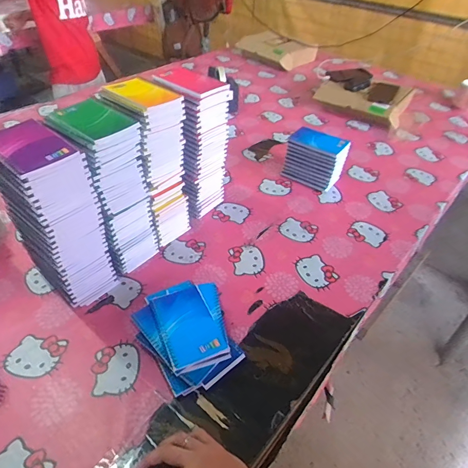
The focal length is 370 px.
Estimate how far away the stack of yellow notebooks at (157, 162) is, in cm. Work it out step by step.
Opposite edges: (126, 79), (188, 231)
True span ≈ 33.0 cm
Apparent span = √((188 - 126)² + (231 - 79)²) = 164 px
Distance from the camera = focal length × true span / apparent span = 370 × 33.0 / 164 = 74.5 cm
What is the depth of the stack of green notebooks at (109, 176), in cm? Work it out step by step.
Opposite edges: (80, 101), (154, 255)
True span ≈ 30.7 cm
Apparent span = √((154 - 80)² + (255 - 101)²) = 171 px
Distance from the camera = focal length × true span / apparent span = 370 × 30.7 / 171 = 66.4 cm
